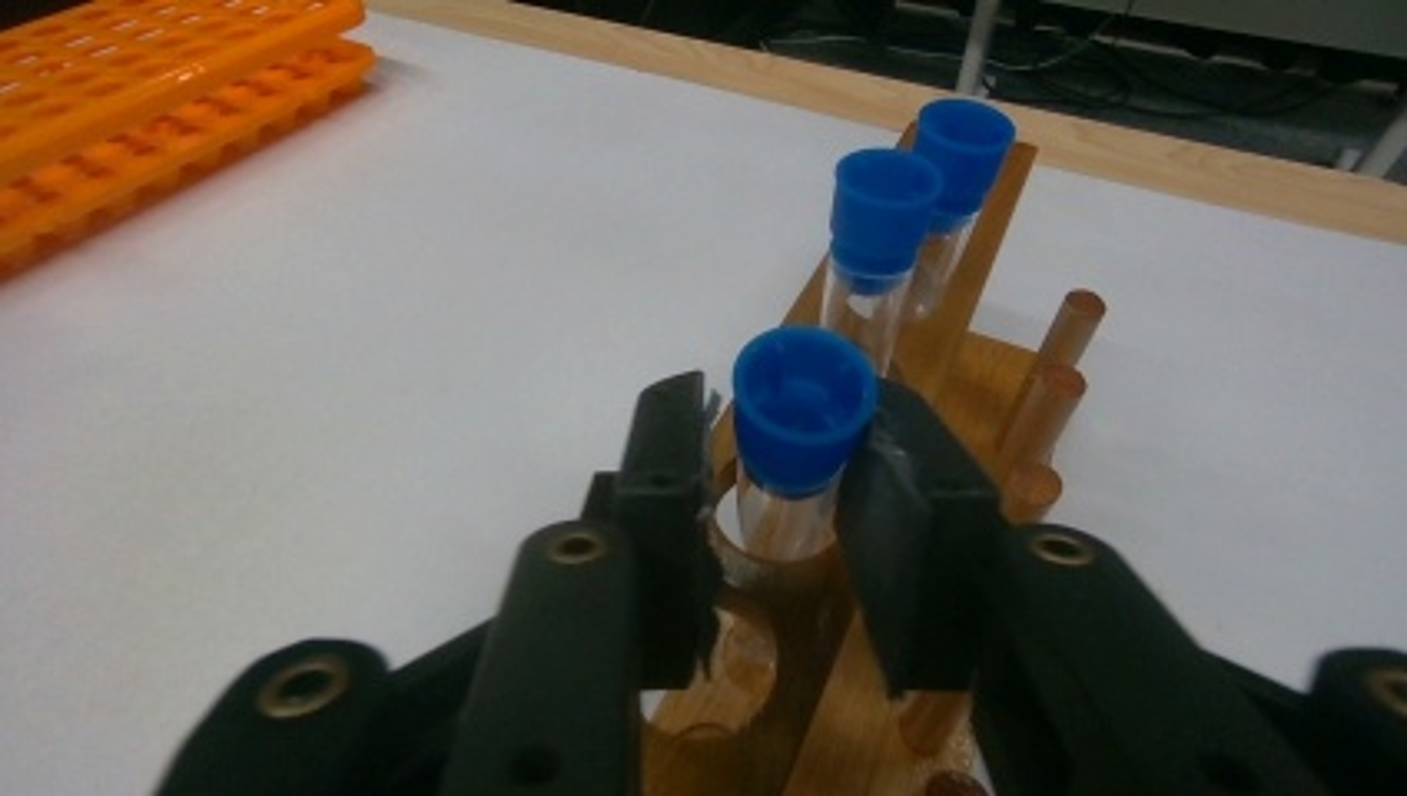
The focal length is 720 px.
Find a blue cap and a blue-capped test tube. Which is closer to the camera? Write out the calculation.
Blue cap: pixel (804, 373), depth ≈ 8.6 cm
Blue-capped test tube: pixel (887, 177), depth ≈ 10.8 cm
Depths: 8.6 < 10.8
Answer: blue cap
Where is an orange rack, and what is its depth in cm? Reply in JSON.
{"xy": [154, 87], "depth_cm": 31.7}
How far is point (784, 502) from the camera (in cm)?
8.8
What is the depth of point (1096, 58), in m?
1.76
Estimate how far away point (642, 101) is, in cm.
39.3
